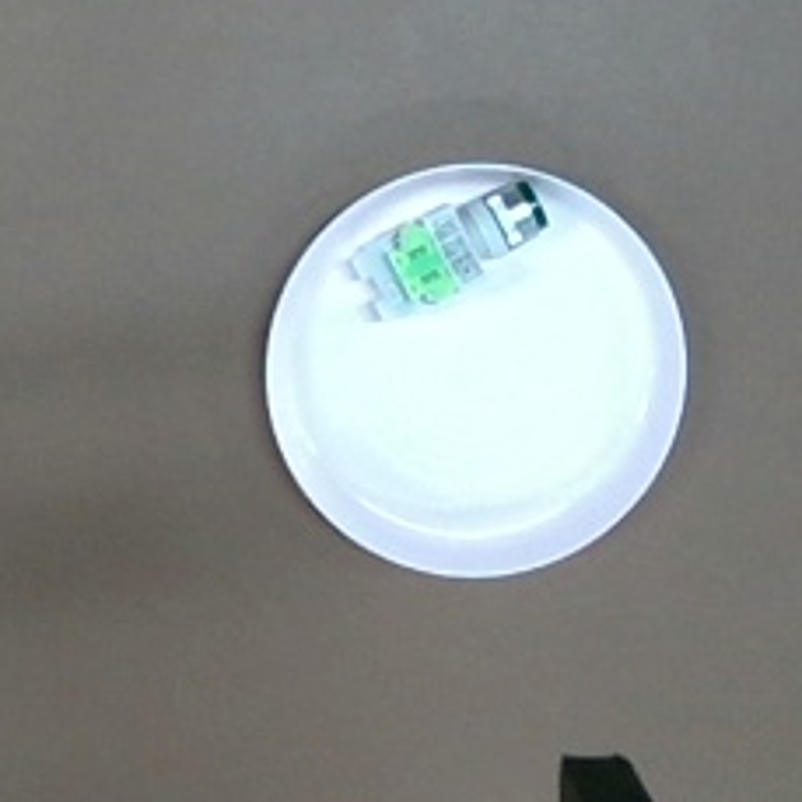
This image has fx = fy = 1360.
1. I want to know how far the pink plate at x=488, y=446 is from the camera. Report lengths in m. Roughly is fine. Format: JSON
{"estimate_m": 0.61}
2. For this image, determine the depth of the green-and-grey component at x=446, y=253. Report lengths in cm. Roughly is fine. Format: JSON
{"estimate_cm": 58}
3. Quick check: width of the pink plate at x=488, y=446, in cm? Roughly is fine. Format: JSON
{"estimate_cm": 19}
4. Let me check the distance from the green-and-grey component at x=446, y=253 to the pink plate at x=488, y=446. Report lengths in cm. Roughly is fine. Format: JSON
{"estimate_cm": 10}
